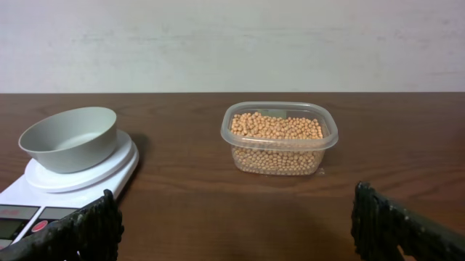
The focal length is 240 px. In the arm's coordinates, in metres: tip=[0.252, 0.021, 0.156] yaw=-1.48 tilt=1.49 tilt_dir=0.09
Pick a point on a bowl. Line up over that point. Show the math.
Bowl: pixel (67, 138)
Spot straight below the gripper: below the image
Gap right in the image ≈ -0.265 m
Gap up in the image ≈ 0.249 m
Image right, in the arm's axes = (cos(yaw), sin(yaw)) = (cos(-1.48), sin(-1.48)) = (0.091, -0.996)
Image up, in the arm's axes = (-sin(yaw), cos(yaw)) = (0.996, 0.091)
Move = gap right × image right + gap up × image up = -0.265 × (0.091, -0.996) + 0.249 × (0.996, 0.091) = (0.224, 0.287) m
Target = tip + move = (0.252, 0.021) + (0.224, 0.287) = (0.476, 0.308) m
Distance to move = √(0.224² + 0.287²) = 0.364 m
Already lined up (within 0.02 m)? 0.364 ≥ 0.02, so no
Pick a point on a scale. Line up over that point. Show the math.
Scale: pixel (47, 194)
Spot straight below the gripper: below the image
Gap right in the image ≈ -0.244 m
Gap up in the image ≈ 0.156 m
Image right, in the arm's axes = (cos(yaw), sin(yaw)) = (cos(-1.48), sin(-1.48)) = (0.091, -0.996)
Image up, in the arm's axes = (-sin(yaw), cos(yaw)) = (0.996, 0.091)
Move = gap right × image right + gap up × image up = -0.244 × (0.091, -0.996) + 0.156 × (0.996, 0.091) = (0.133, 0.257) m
Target = tip + move = (0.252, 0.021) + (0.133, 0.257) = (0.385, 0.278) m
Distance to move = √(0.133² + 0.257²) = 0.289 m
Already lined up (within 0.02 m)? 0.289 ≥ 0.02, so no
